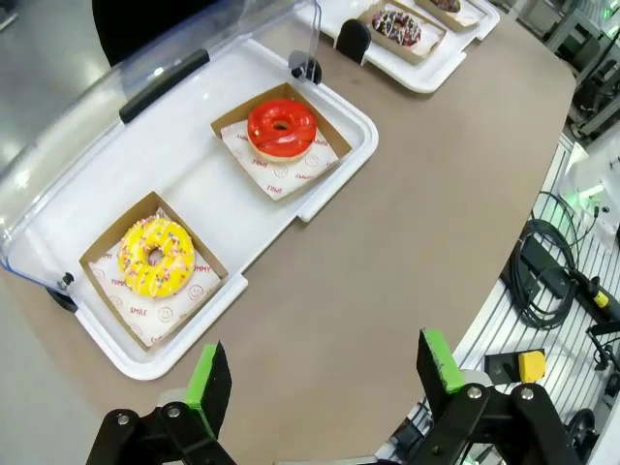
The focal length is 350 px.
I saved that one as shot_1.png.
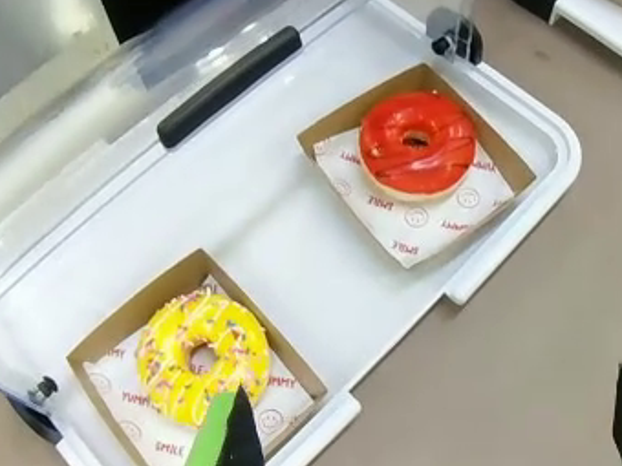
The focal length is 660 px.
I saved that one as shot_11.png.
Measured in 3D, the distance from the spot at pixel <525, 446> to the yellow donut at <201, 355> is 237 millimetres.
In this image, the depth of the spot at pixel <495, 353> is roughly 460 millimetres.
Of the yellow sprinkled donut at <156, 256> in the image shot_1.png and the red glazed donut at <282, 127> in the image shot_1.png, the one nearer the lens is the yellow sprinkled donut.
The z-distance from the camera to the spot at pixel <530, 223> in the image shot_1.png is 653 millimetres.
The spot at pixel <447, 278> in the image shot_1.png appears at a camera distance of 444 millimetres.
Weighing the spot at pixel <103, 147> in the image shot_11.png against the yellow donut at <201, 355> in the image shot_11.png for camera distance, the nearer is the spot at pixel <103, 147> in the image shot_11.png.
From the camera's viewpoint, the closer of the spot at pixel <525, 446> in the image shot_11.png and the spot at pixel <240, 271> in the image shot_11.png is the spot at pixel <525, 446> in the image shot_11.png.
